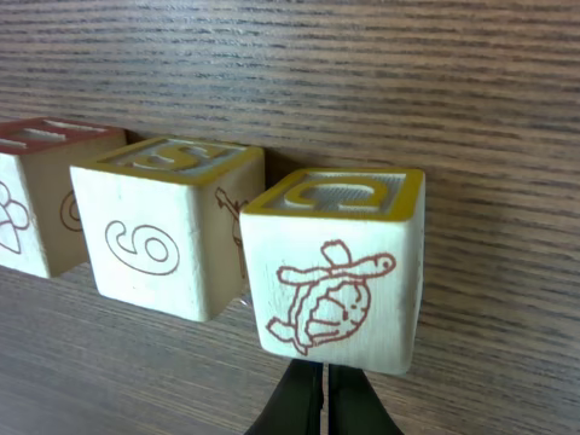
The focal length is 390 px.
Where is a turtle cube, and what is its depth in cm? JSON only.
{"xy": [332, 225], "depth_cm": 6.4}
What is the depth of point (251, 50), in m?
0.086
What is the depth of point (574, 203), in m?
0.077
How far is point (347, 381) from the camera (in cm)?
7.1
